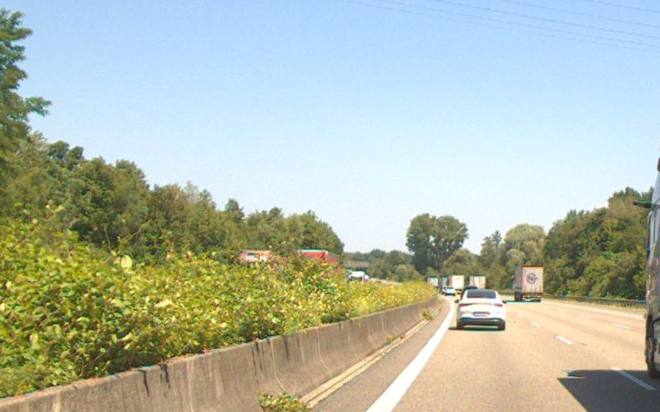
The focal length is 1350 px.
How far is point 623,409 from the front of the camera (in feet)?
54.3

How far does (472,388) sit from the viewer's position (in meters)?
20.2

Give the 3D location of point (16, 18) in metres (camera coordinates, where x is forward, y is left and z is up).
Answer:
(71.21, 15.60, 8.91)

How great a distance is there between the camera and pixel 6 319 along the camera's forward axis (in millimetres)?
9863

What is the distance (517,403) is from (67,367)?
9239 millimetres

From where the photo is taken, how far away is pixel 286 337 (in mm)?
18693

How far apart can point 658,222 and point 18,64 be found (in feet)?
181

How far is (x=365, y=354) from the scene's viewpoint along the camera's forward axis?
28669mm

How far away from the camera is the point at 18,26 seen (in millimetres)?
71370

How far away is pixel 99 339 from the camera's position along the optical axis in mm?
10118

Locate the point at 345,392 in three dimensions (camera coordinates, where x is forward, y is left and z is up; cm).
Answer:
(1936, -23, -254)

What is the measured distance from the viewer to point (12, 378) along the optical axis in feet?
27.7

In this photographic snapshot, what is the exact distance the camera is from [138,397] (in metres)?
10.8

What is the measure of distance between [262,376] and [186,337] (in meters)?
3.84

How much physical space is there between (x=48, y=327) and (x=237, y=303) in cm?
598

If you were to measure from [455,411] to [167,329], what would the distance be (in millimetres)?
5774

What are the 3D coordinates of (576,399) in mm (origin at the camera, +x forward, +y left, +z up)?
(17897, -3317, -2501)
